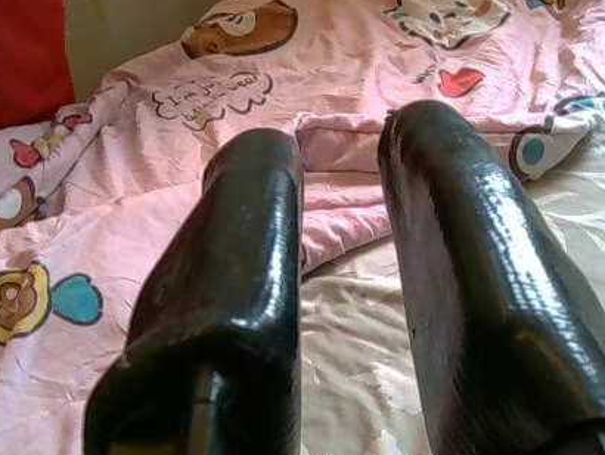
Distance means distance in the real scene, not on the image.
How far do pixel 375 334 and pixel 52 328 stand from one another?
259mm

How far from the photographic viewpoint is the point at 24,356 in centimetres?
44.6

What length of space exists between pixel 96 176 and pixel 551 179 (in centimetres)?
50.1

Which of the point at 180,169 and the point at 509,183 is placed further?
the point at 180,169

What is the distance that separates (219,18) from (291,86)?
0.774ft

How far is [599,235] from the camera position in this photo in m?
0.580

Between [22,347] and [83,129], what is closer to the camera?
[22,347]

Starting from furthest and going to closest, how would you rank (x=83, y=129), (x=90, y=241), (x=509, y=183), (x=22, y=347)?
(x=83, y=129) > (x=90, y=241) > (x=22, y=347) > (x=509, y=183)

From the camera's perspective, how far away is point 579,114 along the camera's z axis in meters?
0.651

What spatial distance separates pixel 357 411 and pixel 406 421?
0.038m

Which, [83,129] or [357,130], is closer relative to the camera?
[357,130]

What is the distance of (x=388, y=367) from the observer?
479 mm

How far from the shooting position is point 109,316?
476 millimetres

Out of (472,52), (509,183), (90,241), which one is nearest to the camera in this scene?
(509,183)

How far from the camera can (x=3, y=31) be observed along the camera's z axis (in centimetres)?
65.0

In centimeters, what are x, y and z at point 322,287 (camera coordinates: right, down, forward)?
(1.8, 5.6, 54.6)

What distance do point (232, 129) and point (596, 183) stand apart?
1.391ft

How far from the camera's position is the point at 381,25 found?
2.914 ft

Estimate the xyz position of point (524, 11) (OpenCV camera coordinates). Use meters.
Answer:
(0.340, -0.331, 0.897)

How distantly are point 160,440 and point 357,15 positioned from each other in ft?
2.985

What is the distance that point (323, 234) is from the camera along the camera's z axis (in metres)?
0.560

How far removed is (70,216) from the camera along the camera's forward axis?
0.539 metres

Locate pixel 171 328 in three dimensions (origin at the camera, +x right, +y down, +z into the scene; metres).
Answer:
(-0.017, 0.013, 0.077)
